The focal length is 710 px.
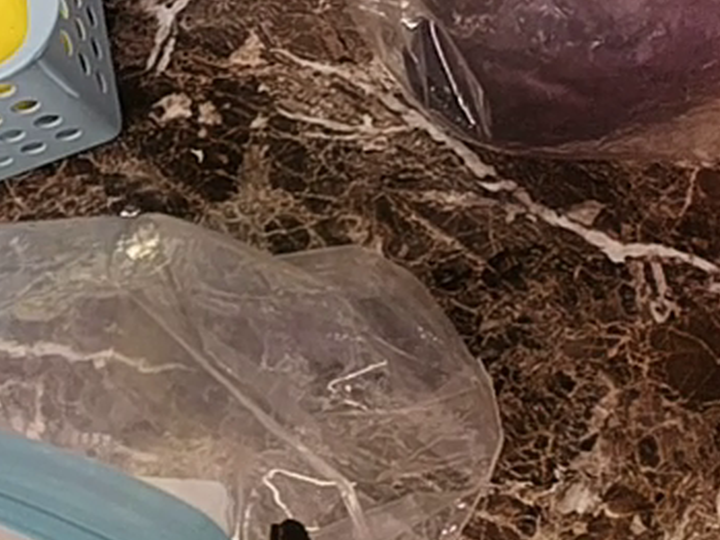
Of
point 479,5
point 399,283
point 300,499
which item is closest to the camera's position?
point 479,5

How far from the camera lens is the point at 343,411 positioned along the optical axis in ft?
0.737

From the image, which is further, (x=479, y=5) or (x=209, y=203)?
(x=209, y=203)

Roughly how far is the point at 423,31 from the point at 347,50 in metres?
0.075

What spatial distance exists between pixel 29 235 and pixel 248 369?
0.103m

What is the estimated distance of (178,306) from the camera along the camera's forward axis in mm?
233

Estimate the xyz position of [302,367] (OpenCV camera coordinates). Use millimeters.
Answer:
(-18, 32, 227)

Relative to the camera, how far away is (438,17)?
173 mm

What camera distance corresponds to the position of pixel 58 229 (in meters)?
0.249

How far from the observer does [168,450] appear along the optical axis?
22.1 cm

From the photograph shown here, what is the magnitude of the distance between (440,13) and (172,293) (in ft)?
0.424

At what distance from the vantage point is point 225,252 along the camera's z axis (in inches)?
9.55

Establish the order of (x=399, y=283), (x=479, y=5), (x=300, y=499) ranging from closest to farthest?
1. (x=479, y=5)
2. (x=300, y=499)
3. (x=399, y=283)

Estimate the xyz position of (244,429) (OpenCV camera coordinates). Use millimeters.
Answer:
(-36, 52, 222)

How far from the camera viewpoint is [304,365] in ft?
0.746

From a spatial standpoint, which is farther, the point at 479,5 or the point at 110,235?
the point at 110,235

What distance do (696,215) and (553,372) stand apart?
7.5 cm

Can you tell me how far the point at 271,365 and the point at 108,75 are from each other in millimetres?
123

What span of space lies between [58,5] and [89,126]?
6.0cm

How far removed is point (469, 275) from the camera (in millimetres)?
237

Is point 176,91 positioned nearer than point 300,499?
No

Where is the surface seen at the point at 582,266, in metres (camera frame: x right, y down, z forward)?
(0.076, 0.000, 0.235)

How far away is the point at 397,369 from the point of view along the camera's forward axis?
0.751 ft
